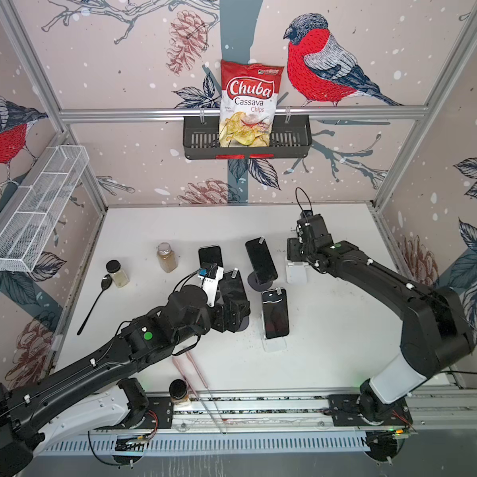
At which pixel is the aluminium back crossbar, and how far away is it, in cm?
(375, 113), 94.3 cm
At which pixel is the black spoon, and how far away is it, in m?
(106, 282), 0.988 m
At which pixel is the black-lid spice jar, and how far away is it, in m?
(119, 278), 0.943 m
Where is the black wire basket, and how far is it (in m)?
(291, 137), 0.959 m
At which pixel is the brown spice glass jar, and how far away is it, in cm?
(168, 262), 98.0 cm
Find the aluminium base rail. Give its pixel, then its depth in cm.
(298, 413), 75.8 cm
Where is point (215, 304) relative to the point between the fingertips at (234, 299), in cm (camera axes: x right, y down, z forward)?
-4.5, -1.2, -9.2
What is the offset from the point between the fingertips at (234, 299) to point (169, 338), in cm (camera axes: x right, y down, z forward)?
-12.8, 2.8, -18.4
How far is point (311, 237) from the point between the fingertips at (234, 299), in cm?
24.6
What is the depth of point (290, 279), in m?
0.969
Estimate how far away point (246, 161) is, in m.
1.136
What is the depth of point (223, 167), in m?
1.153
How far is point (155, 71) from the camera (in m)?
0.877
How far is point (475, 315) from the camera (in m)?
0.792
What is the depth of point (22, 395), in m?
0.427
